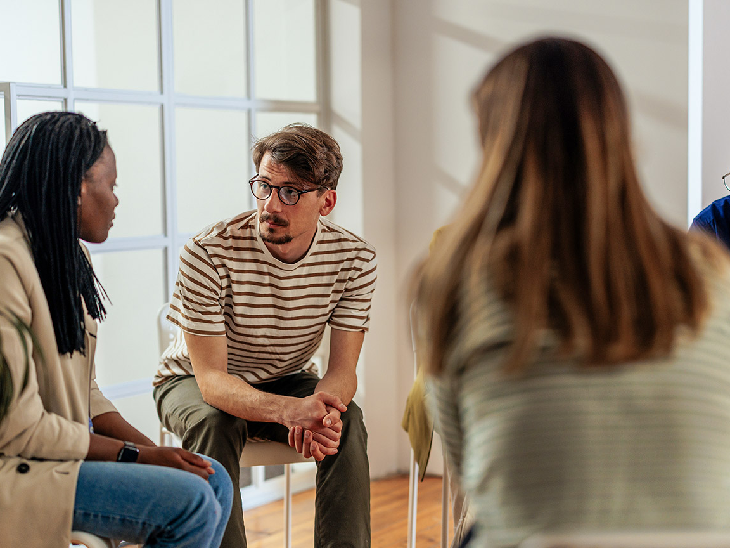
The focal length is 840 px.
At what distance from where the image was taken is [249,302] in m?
2.04

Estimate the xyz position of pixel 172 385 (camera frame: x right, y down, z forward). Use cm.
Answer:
(-48, 28, 211)

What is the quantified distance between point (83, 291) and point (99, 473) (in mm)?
341

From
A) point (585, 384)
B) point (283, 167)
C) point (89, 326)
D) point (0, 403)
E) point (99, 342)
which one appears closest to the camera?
point (585, 384)

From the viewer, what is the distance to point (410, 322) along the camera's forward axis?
1267 millimetres

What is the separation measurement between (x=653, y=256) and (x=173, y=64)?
85.4 inches

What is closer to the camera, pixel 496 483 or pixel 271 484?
pixel 496 483

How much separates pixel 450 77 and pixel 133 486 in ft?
6.93

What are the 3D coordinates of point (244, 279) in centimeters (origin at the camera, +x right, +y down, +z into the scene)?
(-29, 1, 202)

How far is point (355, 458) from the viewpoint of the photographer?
1940mm

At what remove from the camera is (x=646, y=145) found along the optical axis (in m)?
2.71

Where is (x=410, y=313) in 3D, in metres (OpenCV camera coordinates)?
(0.06, 0.06, 1.18)

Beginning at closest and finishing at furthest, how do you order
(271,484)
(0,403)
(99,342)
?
1. (0,403)
2. (99,342)
3. (271,484)

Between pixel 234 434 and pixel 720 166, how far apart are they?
180cm

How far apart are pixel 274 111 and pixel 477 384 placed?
7.60ft

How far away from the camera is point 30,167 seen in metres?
1.47

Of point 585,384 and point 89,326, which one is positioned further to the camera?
point 89,326

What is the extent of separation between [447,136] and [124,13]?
121 cm

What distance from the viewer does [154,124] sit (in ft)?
8.78

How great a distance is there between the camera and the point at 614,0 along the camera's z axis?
2.74 m

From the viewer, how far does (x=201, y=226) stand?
287 cm

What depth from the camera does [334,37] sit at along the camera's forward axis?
312 cm

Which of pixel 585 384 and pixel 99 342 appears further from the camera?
pixel 99 342
